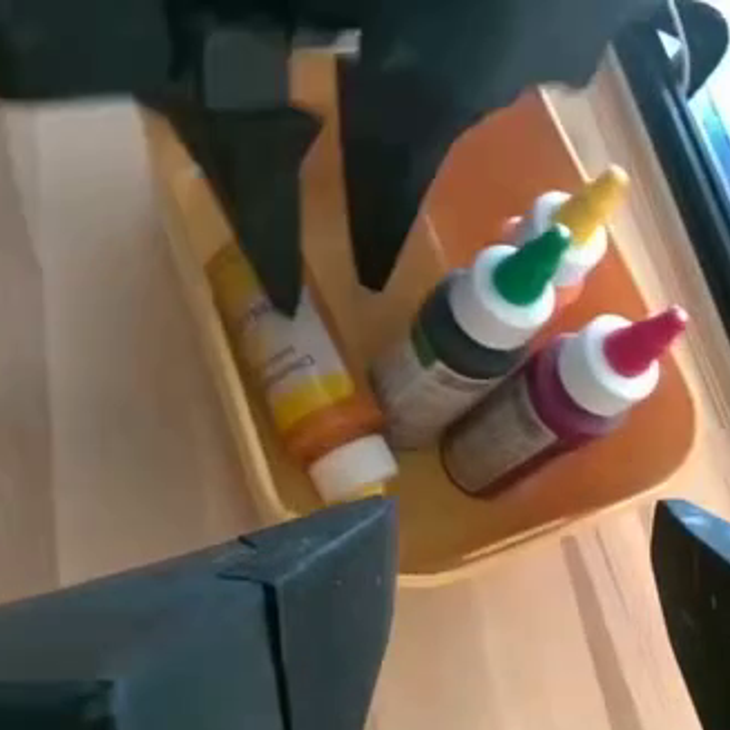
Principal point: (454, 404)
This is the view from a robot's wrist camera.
Output the position of the bottle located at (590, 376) minus the position of the fingertips, along camera axes x right, y up, z backward, in cm.
2.5, 2.7, -10.0
